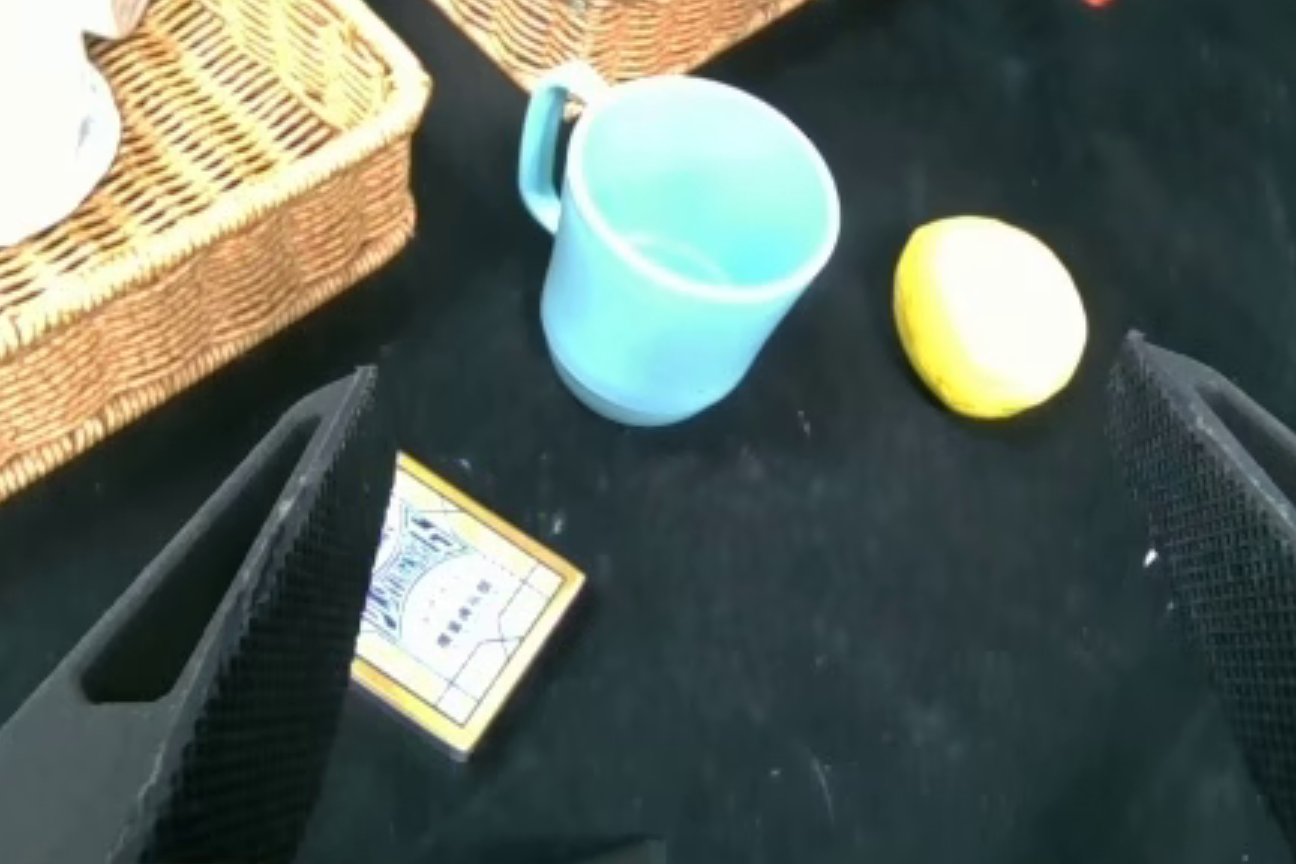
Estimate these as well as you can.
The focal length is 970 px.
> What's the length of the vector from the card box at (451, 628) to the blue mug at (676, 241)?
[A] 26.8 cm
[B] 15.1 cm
[B] 15.1 cm
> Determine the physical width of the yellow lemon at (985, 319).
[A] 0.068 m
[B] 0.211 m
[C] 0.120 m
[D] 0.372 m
[A] 0.068 m
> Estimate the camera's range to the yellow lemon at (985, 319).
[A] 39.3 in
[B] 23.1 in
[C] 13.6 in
[C] 13.6 in
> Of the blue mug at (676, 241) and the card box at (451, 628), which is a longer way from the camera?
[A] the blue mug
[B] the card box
[A] the blue mug
